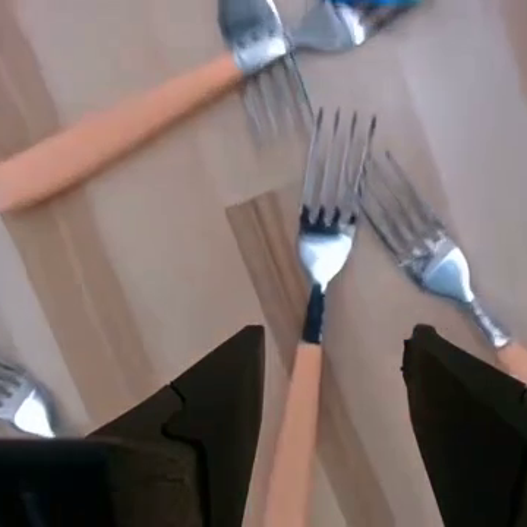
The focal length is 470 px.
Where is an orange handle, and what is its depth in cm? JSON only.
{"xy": [70, 154], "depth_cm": 19.9}
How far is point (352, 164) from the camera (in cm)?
19.6
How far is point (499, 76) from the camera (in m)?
0.190
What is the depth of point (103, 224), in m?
0.202
